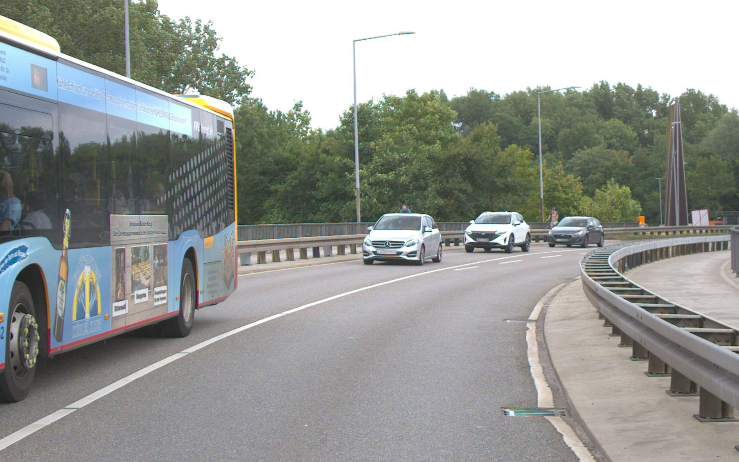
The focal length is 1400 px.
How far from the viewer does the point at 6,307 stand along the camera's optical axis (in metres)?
10.3

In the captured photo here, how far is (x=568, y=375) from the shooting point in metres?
13.2

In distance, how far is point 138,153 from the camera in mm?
17270

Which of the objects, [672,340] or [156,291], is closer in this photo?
[672,340]

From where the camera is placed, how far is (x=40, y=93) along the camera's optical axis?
11179 millimetres

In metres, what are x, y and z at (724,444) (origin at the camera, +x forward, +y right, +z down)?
(8.67, 2.19, 1.31)

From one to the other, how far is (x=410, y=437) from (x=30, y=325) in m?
3.22

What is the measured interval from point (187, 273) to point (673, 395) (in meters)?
6.74

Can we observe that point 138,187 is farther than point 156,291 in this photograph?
Yes

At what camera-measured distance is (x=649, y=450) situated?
8782mm

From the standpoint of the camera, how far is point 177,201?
1673cm

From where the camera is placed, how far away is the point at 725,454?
327 inches

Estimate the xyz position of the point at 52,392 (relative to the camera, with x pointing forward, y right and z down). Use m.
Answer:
(11.57, -2.62, 1.32)

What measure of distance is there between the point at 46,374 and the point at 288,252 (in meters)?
28.6

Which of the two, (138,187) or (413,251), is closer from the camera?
(138,187)

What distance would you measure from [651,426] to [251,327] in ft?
31.2

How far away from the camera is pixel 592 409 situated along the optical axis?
10.8 meters

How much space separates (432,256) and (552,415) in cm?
3079

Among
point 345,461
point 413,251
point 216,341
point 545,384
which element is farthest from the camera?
point 413,251

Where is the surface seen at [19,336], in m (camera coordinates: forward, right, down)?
(10.57, -2.64, 0.79)

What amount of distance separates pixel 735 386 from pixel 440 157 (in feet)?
235

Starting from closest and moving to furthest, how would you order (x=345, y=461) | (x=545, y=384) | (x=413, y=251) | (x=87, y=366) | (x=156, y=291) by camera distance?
(x=345, y=461)
(x=545, y=384)
(x=87, y=366)
(x=156, y=291)
(x=413, y=251)

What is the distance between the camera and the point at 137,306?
13976 millimetres
